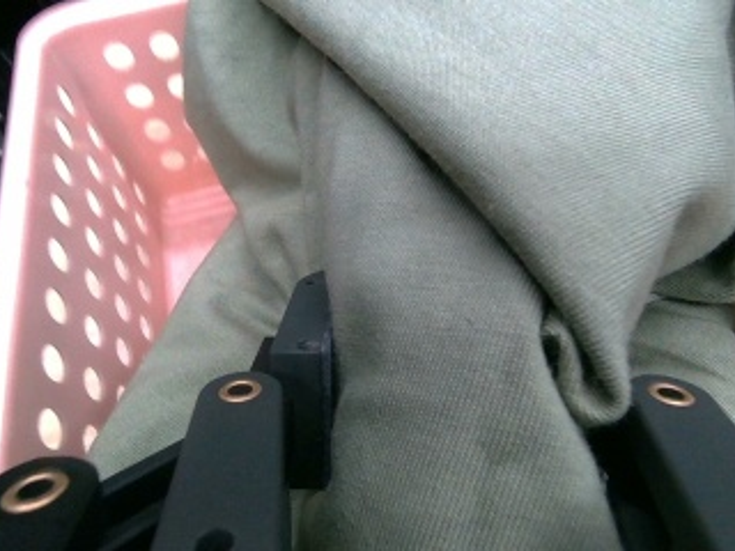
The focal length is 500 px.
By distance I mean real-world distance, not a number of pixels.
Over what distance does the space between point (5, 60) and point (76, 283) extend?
129.4 centimetres

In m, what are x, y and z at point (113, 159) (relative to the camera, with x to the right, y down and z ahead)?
(-0.094, -0.043, 0.186)

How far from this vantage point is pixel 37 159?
5.31 inches

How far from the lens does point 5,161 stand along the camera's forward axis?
0.132m

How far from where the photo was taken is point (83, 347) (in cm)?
12.9

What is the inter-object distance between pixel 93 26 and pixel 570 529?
0.188m

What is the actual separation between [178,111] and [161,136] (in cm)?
1.3

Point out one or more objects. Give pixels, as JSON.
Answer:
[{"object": "garment", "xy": [467, 379]}]

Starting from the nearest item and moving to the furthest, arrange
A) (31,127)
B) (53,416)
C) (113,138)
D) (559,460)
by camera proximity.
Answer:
1. (559,460)
2. (53,416)
3. (31,127)
4. (113,138)

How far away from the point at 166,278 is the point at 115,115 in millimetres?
63

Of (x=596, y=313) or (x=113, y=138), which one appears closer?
(x=596, y=313)

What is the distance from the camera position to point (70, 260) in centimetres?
13.5

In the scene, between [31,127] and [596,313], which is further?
[31,127]

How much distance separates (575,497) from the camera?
2.39 inches

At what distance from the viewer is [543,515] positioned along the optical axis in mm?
61

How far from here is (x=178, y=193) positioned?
0.219 meters

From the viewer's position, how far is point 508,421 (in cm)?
6.2

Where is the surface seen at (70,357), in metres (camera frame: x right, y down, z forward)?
(-0.072, 0.020, 0.122)
